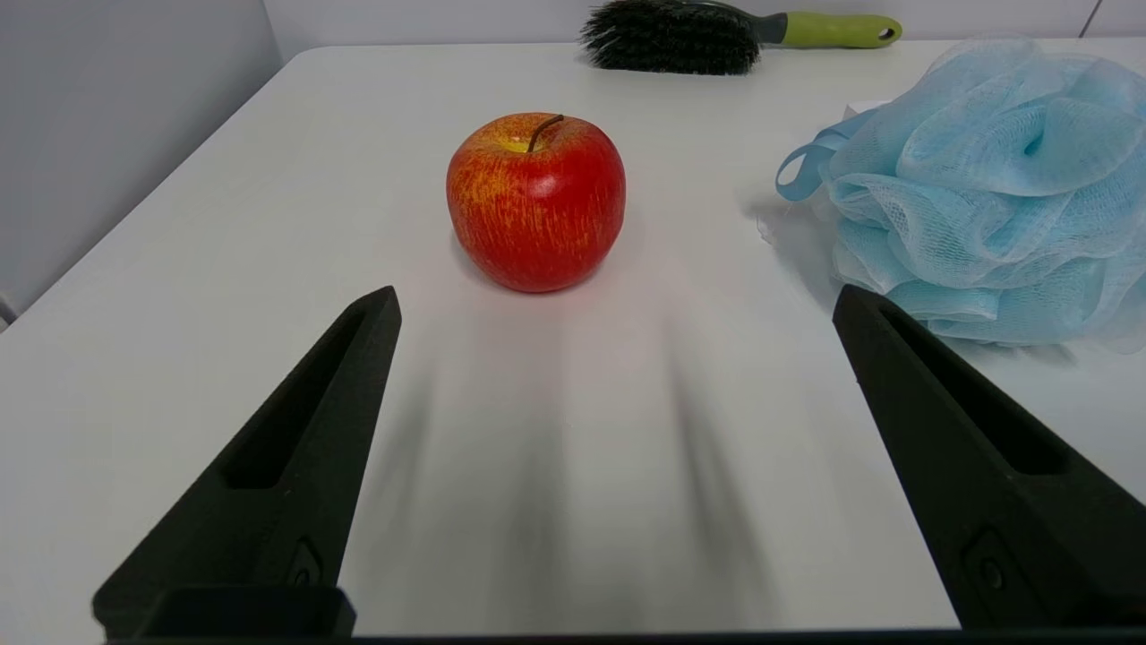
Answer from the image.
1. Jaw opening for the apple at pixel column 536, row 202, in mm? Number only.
78
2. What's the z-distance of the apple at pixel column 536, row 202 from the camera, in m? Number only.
0.235
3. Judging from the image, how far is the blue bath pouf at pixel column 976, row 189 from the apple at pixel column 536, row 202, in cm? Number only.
16.1
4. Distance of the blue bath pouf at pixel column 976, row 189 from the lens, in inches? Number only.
7.9
